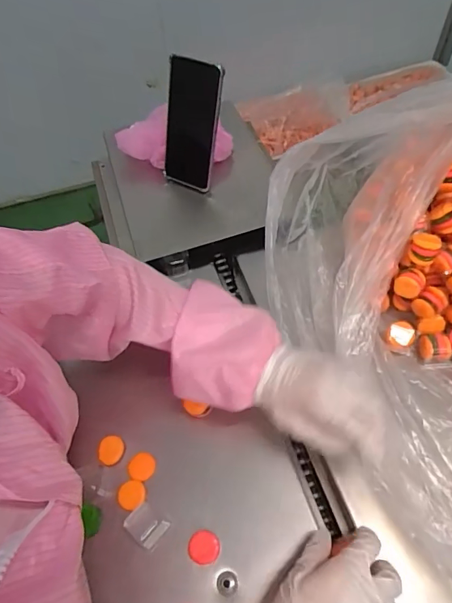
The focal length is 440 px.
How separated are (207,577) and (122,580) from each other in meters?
0.082

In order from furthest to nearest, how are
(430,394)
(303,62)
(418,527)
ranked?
1. (303,62)
2. (430,394)
3. (418,527)

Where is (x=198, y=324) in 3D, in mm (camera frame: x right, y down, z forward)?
(-26, 22, 411)

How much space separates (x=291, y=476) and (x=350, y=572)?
0.125 metres

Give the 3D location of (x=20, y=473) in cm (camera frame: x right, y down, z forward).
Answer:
(-13.2, 11.0, 27.9)

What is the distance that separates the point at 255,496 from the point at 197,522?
0.064 m

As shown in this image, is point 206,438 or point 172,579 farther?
point 206,438

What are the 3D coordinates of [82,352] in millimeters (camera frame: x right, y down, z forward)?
(-153, 55, 464)

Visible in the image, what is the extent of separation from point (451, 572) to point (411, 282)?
0.907 feet

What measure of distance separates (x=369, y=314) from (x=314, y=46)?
1.174 metres

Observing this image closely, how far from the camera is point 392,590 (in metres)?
0.349

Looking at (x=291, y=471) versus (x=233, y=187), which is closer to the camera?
(x=291, y=471)

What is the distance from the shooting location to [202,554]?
1.352 feet

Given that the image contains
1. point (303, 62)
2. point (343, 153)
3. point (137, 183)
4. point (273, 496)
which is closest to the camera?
point (273, 496)

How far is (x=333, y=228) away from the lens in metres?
0.571

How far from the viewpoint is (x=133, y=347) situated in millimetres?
523

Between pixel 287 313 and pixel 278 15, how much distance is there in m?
0.999

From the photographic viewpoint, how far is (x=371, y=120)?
457mm

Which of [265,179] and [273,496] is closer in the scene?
[273,496]

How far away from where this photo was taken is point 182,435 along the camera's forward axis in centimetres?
48.8

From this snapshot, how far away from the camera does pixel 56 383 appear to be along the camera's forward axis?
372 mm

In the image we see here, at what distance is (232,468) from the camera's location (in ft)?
1.519

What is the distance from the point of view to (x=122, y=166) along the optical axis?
2.228 ft
